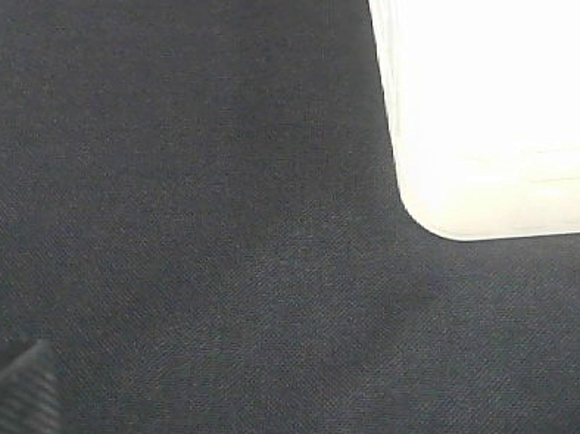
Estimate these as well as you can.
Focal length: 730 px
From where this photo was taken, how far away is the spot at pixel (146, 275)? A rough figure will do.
37 cm, roughly.
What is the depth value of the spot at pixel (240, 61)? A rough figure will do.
Its depth is about 44 cm.
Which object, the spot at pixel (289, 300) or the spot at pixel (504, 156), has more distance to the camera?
The farther one is the spot at pixel (289, 300).
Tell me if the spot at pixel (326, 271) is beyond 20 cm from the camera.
Yes.
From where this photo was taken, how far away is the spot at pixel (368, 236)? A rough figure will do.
It's roughly 37 cm from the lens.
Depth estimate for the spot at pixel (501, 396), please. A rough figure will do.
I'd say 33 cm.
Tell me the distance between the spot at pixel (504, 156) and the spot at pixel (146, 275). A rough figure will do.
That's roughly 18 cm.
